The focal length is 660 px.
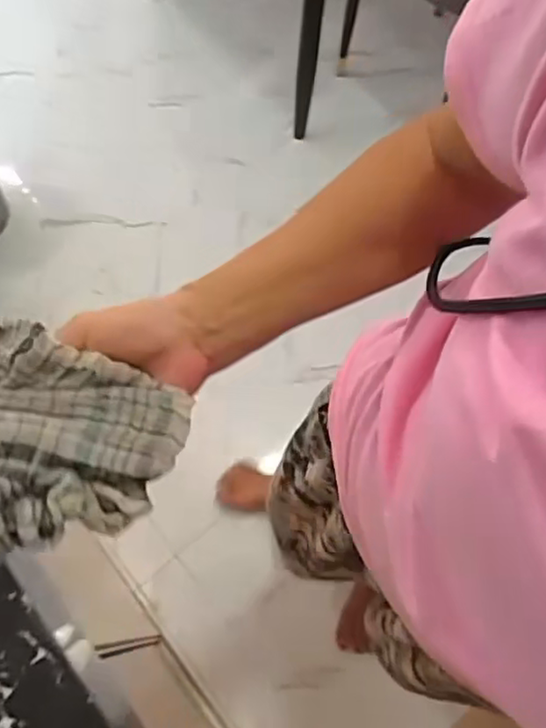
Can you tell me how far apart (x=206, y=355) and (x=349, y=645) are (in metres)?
0.94

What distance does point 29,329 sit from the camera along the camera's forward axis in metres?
0.39

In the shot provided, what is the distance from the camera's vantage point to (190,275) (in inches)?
59.37

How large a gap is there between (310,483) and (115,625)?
23.46 inches

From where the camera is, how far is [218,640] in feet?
3.96

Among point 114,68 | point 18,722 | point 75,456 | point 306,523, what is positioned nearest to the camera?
point 75,456

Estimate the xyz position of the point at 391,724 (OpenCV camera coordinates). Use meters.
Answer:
(0.190, 0.586, 1.130)

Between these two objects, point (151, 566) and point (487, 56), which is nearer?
point (487, 56)

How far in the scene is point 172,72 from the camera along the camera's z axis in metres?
1.64

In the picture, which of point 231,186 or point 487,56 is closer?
point 487,56

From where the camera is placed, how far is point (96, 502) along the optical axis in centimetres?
38.4

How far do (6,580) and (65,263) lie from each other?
110.9 cm

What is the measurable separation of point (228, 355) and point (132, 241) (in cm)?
114.5

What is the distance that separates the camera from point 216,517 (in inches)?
49.94

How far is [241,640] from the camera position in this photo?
1.21 m

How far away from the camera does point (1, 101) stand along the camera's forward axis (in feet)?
4.99

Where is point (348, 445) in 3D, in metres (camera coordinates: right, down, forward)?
(0.057, 0.061, 0.512)

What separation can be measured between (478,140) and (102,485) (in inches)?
10.75

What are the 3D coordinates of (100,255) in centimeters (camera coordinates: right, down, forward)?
(-39.5, -25.1, 146.7)

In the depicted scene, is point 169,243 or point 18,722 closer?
point 18,722

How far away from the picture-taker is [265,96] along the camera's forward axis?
5.392 feet

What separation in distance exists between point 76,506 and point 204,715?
2.523ft

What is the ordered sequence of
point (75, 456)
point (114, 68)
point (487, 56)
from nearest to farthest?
point (487, 56) < point (75, 456) < point (114, 68)
